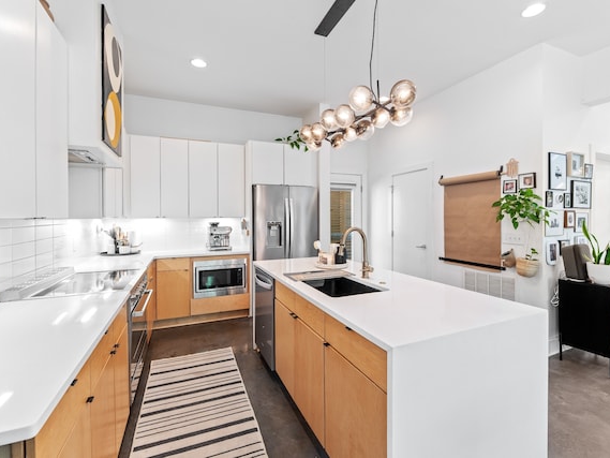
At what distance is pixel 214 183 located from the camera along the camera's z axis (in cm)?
425

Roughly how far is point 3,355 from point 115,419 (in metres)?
0.77

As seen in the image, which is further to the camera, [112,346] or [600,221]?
[600,221]

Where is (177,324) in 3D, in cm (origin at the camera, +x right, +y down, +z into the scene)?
(-161, 121, 397)

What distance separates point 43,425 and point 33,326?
29.1 inches

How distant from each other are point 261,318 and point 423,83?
3331 millimetres

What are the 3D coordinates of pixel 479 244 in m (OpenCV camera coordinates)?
(1.97, 0.17, 3.44)

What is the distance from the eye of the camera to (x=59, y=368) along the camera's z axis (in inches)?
39.4

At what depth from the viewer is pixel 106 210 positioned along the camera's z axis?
9.50ft

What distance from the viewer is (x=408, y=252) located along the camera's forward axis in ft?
15.0

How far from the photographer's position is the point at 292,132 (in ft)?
16.3

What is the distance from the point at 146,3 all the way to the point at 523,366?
11.2 ft

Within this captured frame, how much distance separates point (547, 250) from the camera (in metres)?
2.89

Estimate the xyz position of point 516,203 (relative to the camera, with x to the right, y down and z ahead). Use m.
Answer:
(2.02, -0.25, 2.91)

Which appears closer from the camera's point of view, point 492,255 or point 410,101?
point 410,101

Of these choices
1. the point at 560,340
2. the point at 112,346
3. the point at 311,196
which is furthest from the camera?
the point at 311,196

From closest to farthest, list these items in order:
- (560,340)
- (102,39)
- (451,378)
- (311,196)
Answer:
(451,378), (102,39), (560,340), (311,196)

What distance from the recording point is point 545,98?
2848 millimetres

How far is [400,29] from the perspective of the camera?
2.71 m

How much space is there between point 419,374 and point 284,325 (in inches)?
50.8

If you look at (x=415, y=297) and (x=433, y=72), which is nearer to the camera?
(x=415, y=297)

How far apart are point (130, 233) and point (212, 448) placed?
3.09 m

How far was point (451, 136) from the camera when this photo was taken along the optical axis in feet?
12.4
